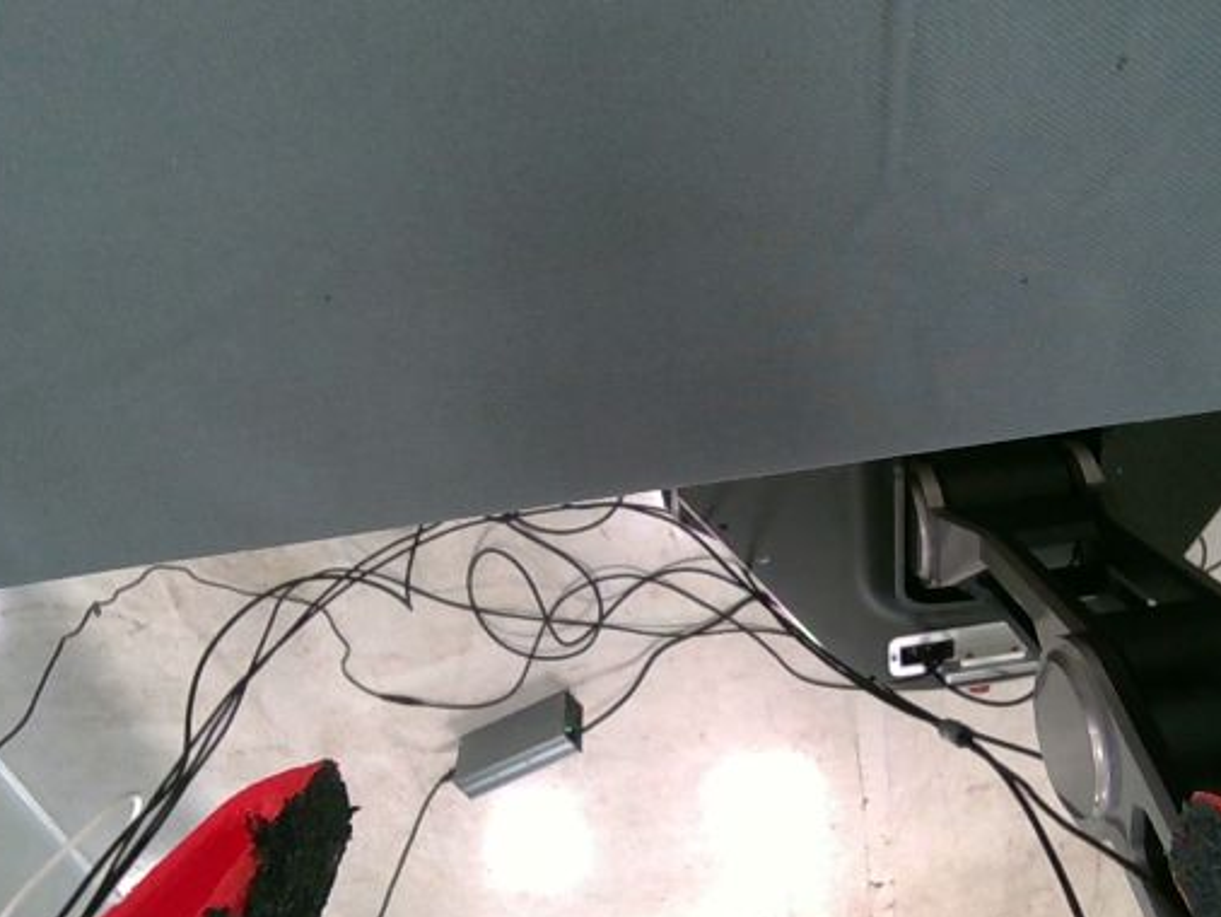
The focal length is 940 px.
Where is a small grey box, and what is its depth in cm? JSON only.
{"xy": [541, 734], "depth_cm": 138.2}
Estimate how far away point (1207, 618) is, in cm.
54.5
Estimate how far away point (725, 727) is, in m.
1.50
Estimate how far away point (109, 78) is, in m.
0.18
